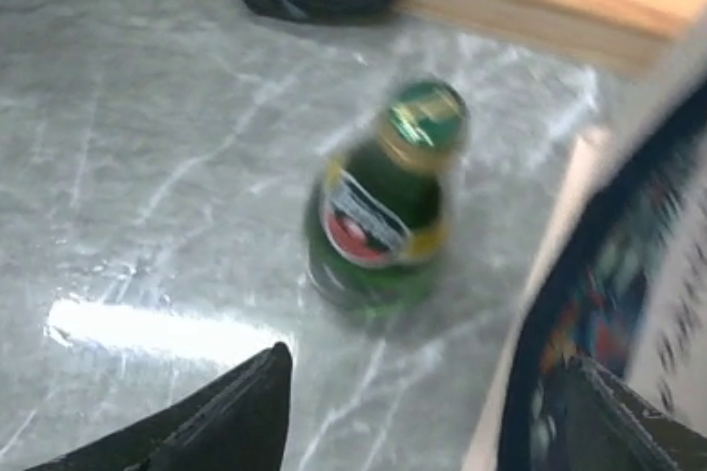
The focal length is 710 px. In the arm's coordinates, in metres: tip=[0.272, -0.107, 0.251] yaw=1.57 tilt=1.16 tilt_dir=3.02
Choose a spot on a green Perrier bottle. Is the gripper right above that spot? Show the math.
Green Perrier bottle: pixel (375, 217)
Going straight down, the gripper lands at: (323, 432)
Offset right in the image ≈ 0.003 m
Offset up in the image ≈ 0.073 m
Image right, in the arm's axes = (cos(yaw), sin(yaw)) = (cos(1.57), sin(1.57)) = (0.001, 1.000)
Image up, in the arm's axes = (-sin(yaw), cos(yaw)) = (-1.000, 0.001)
Move = offset right · image right + offset up · image up = 0.003 · (0.001, 1.000) + 0.073 · (-1.000, 0.001) = (-0.073, 0.003) m
Goal = tip + move = (0.272, -0.107) + (-0.073, 0.003) = (0.199, -0.104) m
Distance to move = √((-0.073)² + 0.003²) = 0.073 m
Lined up (within 0.02 m)? 0.073 ≥ 0.02, so no
